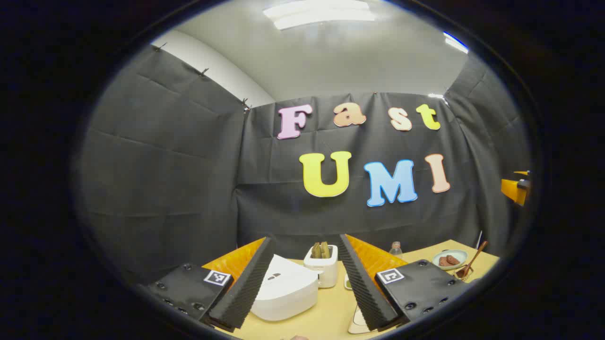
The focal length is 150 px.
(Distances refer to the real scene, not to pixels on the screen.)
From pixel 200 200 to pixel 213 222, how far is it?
18.9 cm

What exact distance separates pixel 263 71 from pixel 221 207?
9.436 ft

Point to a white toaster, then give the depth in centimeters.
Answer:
(324, 267), 45.1 centimeters

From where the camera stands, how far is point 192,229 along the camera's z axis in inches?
25.08

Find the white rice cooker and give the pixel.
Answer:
(284, 289)

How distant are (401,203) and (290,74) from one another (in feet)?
9.84

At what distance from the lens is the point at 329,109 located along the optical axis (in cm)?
108.8

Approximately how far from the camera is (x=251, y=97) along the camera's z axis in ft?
8.20

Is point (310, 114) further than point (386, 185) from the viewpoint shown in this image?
Yes

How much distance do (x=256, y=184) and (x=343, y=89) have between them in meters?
2.81

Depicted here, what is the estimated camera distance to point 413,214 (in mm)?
732

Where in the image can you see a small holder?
(461, 273)

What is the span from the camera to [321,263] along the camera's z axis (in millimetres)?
465

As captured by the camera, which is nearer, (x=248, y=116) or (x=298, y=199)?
(x=298, y=199)

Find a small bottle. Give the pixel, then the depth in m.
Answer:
(396, 248), 0.460 m

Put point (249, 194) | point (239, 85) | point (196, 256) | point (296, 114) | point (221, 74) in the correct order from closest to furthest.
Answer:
point (196, 256), point (249, 194), point (296, 114), point (221, 74), point (239, 85)

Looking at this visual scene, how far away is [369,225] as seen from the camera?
2.619 ft

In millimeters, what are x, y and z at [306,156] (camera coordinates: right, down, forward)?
(16, -113, 1002)

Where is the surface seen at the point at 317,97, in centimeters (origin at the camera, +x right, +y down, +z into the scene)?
(11.0, -72.3, 115.1)

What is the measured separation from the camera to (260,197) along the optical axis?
3.273 feet

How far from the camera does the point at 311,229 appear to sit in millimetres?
874
